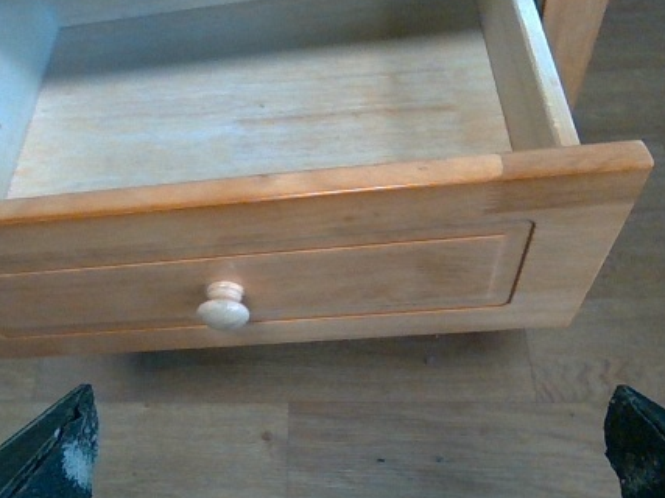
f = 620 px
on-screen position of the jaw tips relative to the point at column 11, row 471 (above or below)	Above
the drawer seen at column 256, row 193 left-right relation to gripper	Left
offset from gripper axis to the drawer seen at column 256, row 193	Left 2 centimetres and down 3 centimetres
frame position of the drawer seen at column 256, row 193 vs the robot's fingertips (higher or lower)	Higher
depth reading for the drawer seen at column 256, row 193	24 centimetres
